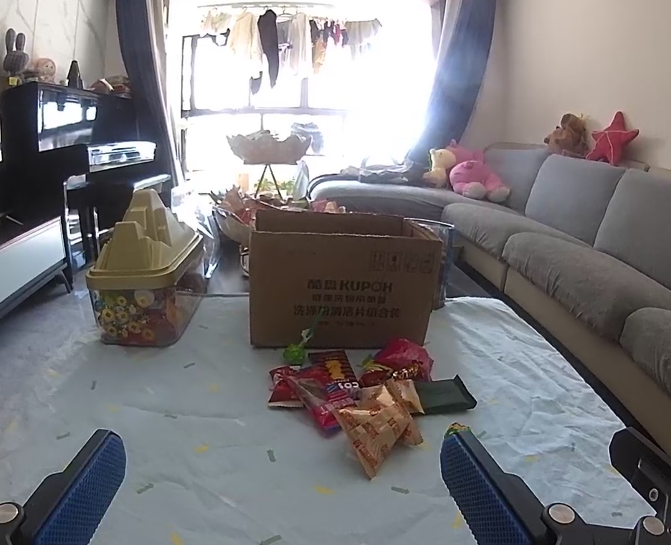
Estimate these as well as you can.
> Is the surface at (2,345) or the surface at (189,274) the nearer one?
The surface at (189,274)
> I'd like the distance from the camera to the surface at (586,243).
1.65 m
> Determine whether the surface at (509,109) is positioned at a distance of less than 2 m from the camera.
No
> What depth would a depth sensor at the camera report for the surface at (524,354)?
0.52 m
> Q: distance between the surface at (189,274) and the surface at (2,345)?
1.23 m
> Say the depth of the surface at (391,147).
4.02 m
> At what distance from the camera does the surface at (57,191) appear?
1.44 m
